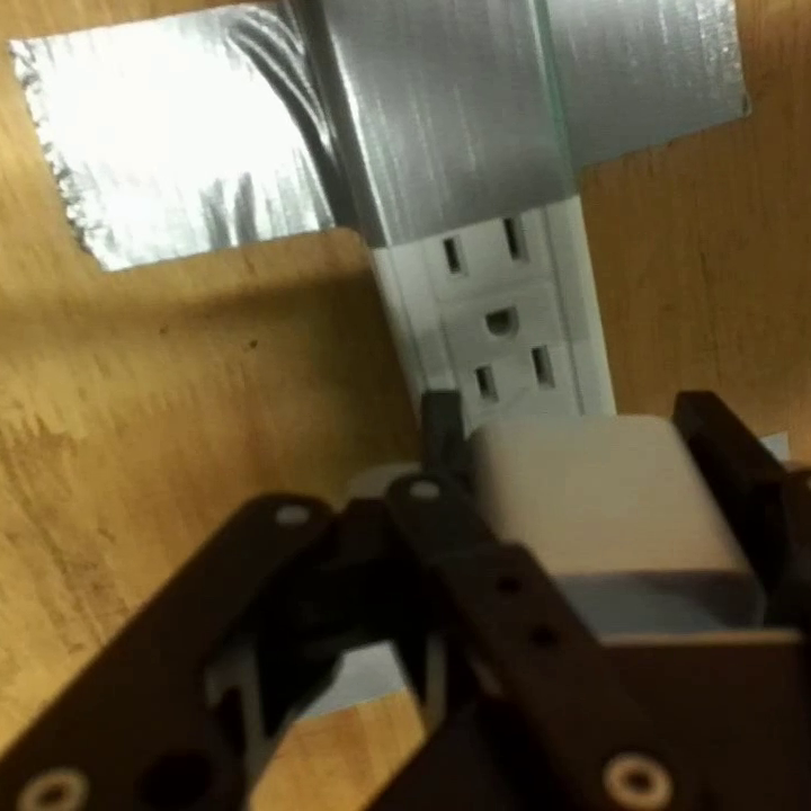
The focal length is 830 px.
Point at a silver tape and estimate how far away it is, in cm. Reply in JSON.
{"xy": [251, 122], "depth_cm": 17.9}
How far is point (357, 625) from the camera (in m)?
0.120
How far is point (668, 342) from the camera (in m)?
0.215
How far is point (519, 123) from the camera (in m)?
0.160
